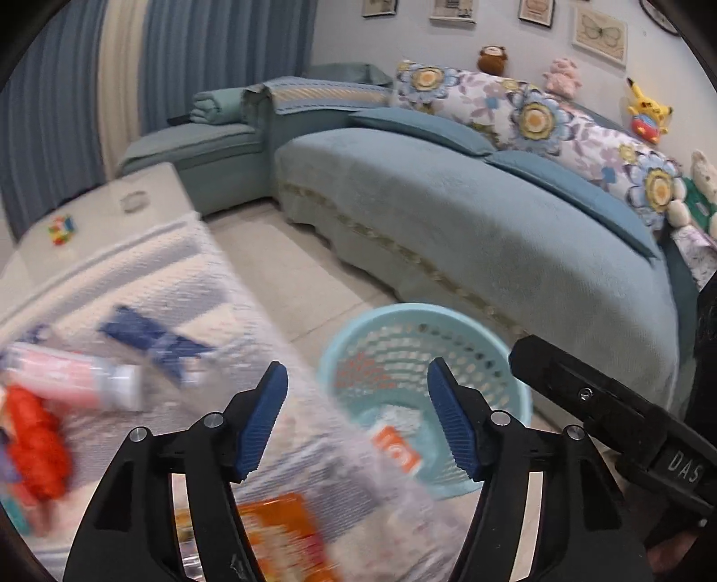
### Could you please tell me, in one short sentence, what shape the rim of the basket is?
The rim of the basket is round.

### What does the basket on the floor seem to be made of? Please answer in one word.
Plastic

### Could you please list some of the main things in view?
Sofa, cushions, basket, table, plush toys, curtains

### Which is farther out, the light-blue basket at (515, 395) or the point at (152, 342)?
The light-blue basket.

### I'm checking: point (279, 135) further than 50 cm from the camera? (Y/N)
Y.

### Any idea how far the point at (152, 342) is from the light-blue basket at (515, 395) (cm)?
40.7 cm.

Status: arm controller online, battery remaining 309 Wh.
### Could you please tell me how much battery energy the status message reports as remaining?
309 Wh

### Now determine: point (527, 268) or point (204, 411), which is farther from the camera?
Point (527, 268).

